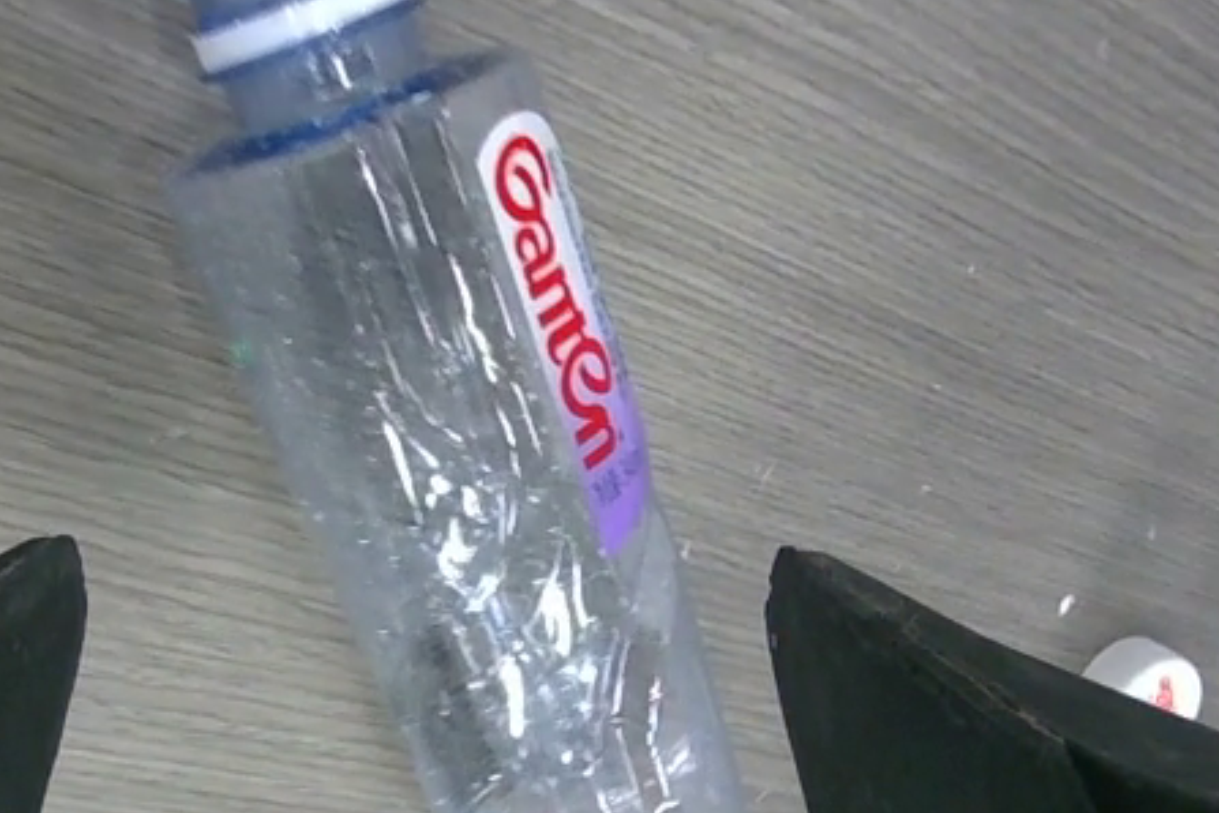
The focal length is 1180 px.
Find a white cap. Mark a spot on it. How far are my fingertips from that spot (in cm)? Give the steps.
Where the fingertips would meet: pixel (416, 582), depth ≈ 14.9 cm
White cap: pixel (1152, 664), depth ≈ 29.3 cm
Forward = object depth - fingertip depth = 29.3 - 14.9 = 14.4 cm
Right of the fingertips ≈ 18.1 cm
Down from the fingertips ≈ 3.9 cm
Total distance = √(forward² + right² + down²) = √(14.4² + 18.1² + 3.9²) = 23.5 cm
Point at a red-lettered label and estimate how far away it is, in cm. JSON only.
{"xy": [524, 181], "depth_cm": 15.4}
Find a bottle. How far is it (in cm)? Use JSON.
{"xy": [380, 241], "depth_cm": 15.0}
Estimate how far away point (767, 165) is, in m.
0.225
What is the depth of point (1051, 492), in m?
0.275
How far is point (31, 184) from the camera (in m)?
0.181
